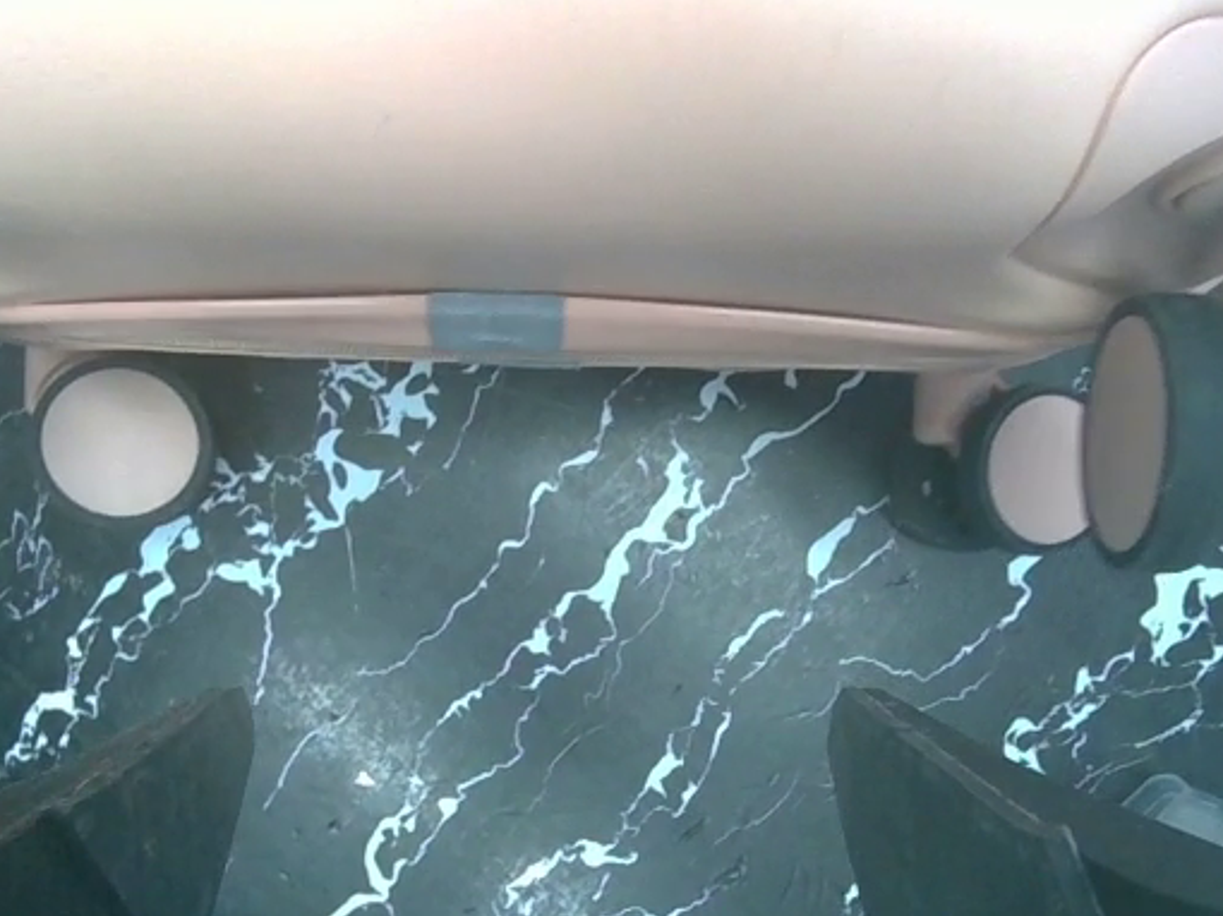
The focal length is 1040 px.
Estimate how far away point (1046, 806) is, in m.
0.10
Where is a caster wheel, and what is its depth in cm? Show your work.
Position in the image: (1166, 399)
Edge pixels: (1148, 569), (1177, 297)
Span in the image = sqrt((1177 - 1148)**2 + (569 - 297)**2) = 274 px
Real span ~ 4.9 cm
Depth = focal length * real span / span in the image = 1040 * 4.9 / 274 = 18.6 cm
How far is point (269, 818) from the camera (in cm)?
38.3
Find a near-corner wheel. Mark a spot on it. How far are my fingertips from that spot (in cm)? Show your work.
Where the fingertips would meet: pixel (537, 710), depth ~ 14.9 cm
Near-corner wheel: pixel (128, 452), depth ~ 32.7 cm
Forward = object depth - fingertip depth = 32.7 - 14.9 = 17.8 cm
Right of the fingertips ~ -13.1 cm
Down from the fingertips ~ -5.8 cm
Straight-line distance = sqrt(forward**2 + right**2 + down**2) = sqrt(17.8**2 + (-13.1)**2 + (-5.8)**2) = 22.8 cm
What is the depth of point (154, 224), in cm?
18.0
